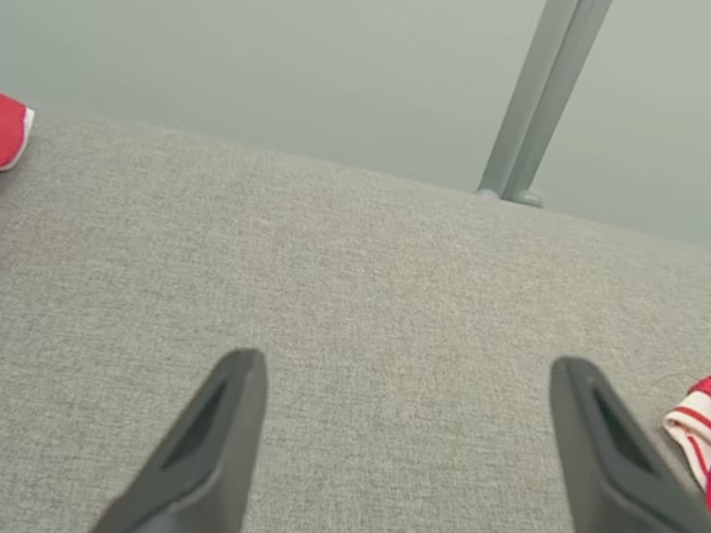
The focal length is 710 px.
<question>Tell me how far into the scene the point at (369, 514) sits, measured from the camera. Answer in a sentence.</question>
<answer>The camera's distance to the point at (369, 514) comes out to 0.225 meters.</answer>
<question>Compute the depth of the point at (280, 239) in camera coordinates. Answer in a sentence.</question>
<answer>Measured from the camera, the point at (280, 239) is 0.349 meters away.</answer>
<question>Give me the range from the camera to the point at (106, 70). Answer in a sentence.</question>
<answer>The z-distance from the camera to the point at (106, 70) is 0.712 meters.</answer>
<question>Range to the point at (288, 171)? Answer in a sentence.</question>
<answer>The distance between the lens and the point at (288, 171) is 0.433 meters.</answer>
